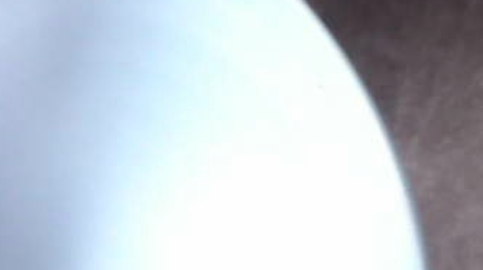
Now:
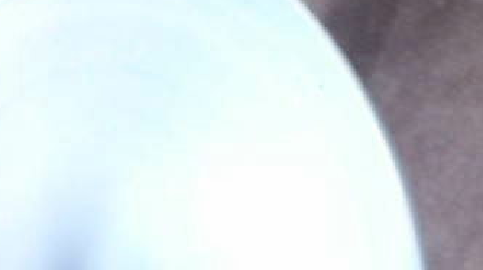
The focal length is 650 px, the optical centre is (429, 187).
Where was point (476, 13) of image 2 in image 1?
out of view
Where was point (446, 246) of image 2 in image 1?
out of view
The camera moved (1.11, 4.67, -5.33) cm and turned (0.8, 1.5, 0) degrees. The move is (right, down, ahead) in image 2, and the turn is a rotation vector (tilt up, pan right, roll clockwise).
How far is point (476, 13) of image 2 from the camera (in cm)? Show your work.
In image 1: out of view, so can't triangulate
Estimated depth ~ 29.6 cm
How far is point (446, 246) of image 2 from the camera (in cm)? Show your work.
In image 1: out of view, so can't triangulate
Estimated depth ~ 29.9 cm
